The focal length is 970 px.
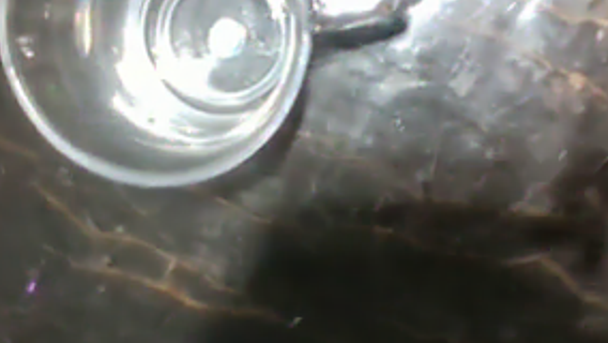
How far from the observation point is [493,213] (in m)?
0.413

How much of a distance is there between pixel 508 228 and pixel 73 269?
19.1 cm

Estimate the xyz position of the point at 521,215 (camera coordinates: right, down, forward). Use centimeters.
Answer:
(9.3, 1.9, 41.2)

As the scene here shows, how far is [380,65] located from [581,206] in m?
0.105

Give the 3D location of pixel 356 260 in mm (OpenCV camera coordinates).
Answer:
(23, 39, 420)

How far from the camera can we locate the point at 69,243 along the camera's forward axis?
0.429 meters

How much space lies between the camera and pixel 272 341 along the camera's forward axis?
1.403ft

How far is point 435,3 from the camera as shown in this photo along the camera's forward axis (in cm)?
40.4

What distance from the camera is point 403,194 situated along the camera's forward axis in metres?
0.415

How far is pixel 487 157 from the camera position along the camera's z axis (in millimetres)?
410

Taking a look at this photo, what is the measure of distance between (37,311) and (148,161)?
0.162 metres

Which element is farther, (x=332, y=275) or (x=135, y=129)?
(x=332, y=275)

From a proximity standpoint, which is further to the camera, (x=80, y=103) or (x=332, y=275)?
(x=332, y=275)

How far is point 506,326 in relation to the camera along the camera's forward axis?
1.376ft

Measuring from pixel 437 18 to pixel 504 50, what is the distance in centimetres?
3.1

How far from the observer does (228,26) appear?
1.339 feet

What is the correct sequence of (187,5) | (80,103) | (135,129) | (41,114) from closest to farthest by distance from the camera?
(41,114) → (80,103) → (135,129) → (187,5)

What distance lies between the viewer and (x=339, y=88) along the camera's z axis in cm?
41.1

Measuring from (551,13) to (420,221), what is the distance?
10.1 cm

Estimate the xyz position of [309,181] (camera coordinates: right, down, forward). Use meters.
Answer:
(0.002, 0.004, 0.417)

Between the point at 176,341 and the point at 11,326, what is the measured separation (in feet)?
0.245

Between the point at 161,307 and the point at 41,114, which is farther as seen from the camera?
the point at 161,307

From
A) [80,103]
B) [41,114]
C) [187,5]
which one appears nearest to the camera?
[41,114]
